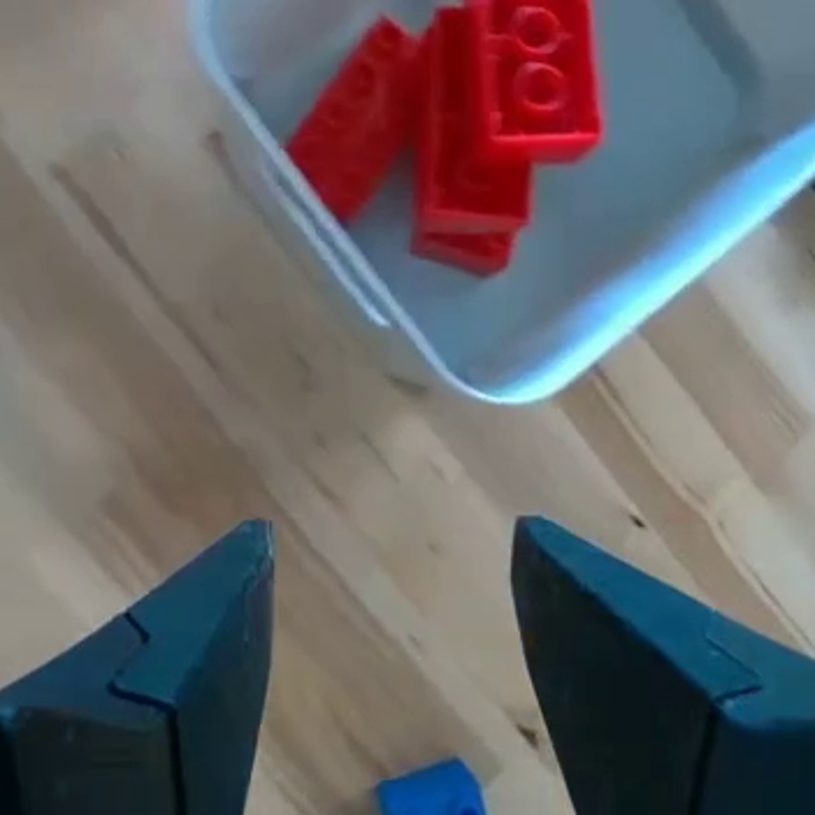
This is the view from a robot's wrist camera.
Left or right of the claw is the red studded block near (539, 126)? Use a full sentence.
In this image, the red studded block near (539, 126) sits on the gripper's right.
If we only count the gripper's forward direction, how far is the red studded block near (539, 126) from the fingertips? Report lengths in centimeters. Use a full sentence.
The forward offset of the red studded block near (539, 126) from the gripper's fingertips along the approach axis is 13.2 cm.
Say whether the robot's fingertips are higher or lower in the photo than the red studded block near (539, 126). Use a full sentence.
The robot's fingertips are lower in the photo.
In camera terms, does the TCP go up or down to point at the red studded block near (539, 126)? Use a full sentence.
In the gripper's camera frame, the direction toward the red studded block near (539, 126) is up.
